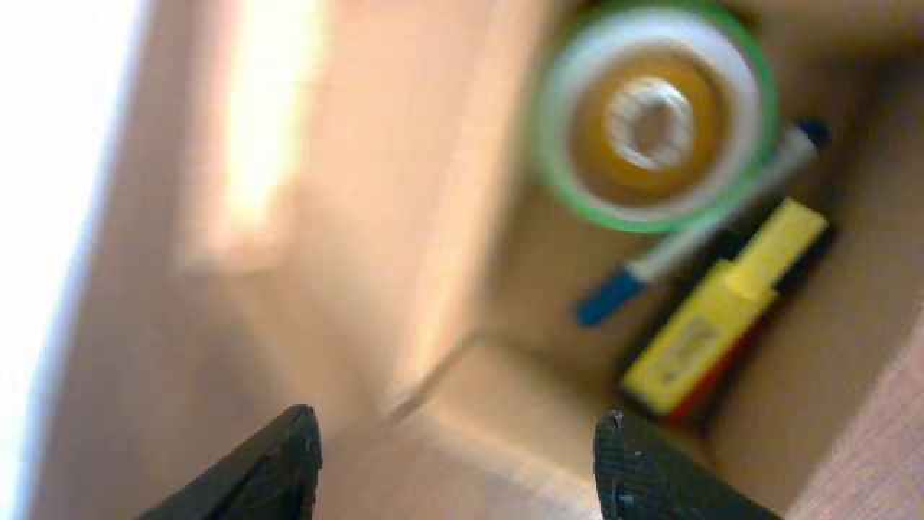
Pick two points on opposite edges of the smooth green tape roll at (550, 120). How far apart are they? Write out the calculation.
Actual size ≈ 9.5 cm
Edges: (533, 116), (777, 116)
Apparent size = 777 − 533 = 244 px
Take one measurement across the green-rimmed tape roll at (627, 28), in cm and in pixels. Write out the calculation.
Actual size ≈ 9.4 cm
Edges: (534, 116), (777, 116)
Apparent size = 777 − 534 = 243 px
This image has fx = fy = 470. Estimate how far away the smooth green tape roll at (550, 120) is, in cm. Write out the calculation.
Distance from the camera = focal length × actual size ÷ apparent size = 470 × 9.5 ÷ 244 = 18.3 cm
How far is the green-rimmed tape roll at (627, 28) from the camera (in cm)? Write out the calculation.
Distance from the camera = focal length × actual size ÷ apparent size = 470 × 9.4 ÷ 243 = 18.2 cm
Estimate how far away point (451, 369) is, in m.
0.212
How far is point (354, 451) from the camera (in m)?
0.333
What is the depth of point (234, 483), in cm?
6.3
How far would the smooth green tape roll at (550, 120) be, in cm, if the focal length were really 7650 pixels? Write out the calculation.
Distance from the camera = focal length × actual size ÷ apparent size = 7650 × 9.5 ÷ 244 = 297.8 cm
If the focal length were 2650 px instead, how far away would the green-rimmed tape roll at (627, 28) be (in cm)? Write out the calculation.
Distance from the camera = focal length × actual size ÷ apparent size = 2650 × 9.4 ÷ 243 = 102.5 cm
